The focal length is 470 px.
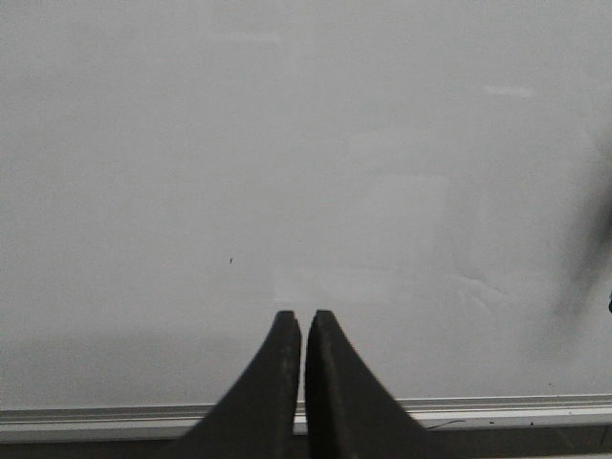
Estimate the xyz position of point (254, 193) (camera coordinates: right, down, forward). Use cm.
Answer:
(-3.2, -1.0, 28.9)

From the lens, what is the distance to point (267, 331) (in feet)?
1.103

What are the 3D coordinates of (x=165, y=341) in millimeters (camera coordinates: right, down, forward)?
(-99, 92, 333)

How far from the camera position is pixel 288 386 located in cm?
8.0

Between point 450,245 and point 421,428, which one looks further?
point 450,245

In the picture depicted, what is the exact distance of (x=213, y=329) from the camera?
331 millimetres

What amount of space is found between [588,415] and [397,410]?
374mm

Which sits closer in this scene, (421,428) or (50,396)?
(421,428)

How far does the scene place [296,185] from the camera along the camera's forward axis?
0.946ft

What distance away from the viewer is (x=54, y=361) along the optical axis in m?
0.332

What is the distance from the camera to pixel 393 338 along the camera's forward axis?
0.345 meters

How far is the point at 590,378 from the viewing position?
1.227 feet

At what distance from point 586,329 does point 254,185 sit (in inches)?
10.60

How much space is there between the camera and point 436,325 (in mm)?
343

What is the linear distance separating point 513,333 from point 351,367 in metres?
0.307

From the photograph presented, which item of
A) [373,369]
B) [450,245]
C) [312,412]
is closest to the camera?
[312,412]

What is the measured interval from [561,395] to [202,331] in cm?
28.5

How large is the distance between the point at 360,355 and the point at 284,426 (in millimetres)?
295

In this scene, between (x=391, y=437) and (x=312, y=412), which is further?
(x=312, y=412)

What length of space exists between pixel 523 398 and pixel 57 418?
353mm

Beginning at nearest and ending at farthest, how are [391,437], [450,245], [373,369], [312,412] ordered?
[391,437] → [312,412] → [450,245] → [373,369]

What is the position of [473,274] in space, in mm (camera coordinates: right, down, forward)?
(115, 44, 325)

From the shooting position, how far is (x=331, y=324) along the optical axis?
107 millimetres
